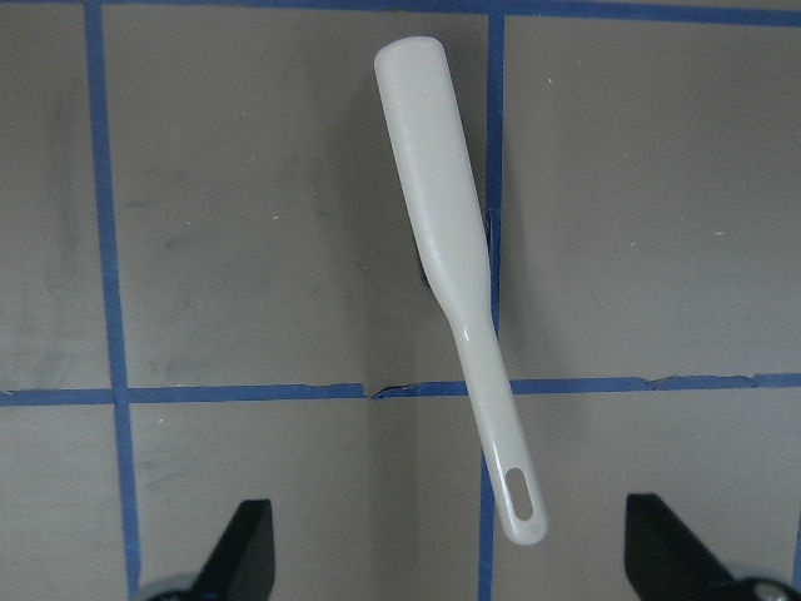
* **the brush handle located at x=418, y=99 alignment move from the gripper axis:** left 0.4 cm; up 15.1 cm
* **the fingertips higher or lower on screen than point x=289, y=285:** lower
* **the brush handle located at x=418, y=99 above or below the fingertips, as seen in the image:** above
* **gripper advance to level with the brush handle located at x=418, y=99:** 16.0 cm
